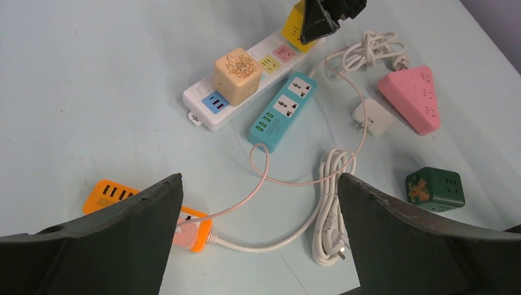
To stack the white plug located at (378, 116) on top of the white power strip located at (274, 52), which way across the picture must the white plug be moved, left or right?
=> left
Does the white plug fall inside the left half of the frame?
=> no
